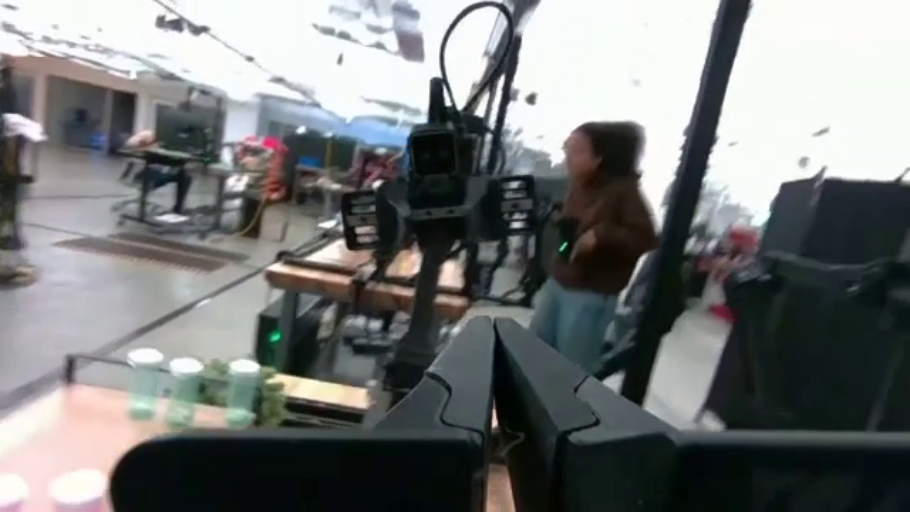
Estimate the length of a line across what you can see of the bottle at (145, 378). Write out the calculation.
Real span ~ 7.1 cm
Endpoints: (145, 349), (145, 420)
Span in pixels = 420 - 349 = 71 px
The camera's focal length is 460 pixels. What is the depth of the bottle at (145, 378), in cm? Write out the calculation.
Distance from the camera = focal length * real span / span in pixels = 460 * 7.1 / 71 = 46.0 cm
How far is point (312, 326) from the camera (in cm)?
222.2
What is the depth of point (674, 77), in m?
4.022
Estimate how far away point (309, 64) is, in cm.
488.2
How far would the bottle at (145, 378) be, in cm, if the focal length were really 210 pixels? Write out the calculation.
Distance from the camera = focal length * real span / span in pixels = 210 * 7.1 / 71 = 21.0 cm
